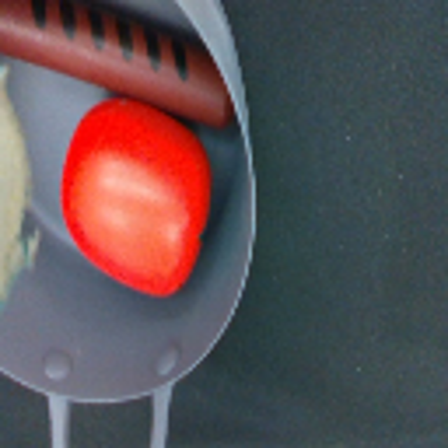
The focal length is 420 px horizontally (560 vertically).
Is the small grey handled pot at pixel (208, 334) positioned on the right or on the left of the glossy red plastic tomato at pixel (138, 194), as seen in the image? right
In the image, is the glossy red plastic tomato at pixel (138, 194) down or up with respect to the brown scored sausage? down
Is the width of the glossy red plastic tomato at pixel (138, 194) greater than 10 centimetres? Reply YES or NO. NO
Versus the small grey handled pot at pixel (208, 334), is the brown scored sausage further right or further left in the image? left
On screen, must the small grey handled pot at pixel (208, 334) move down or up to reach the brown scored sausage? up
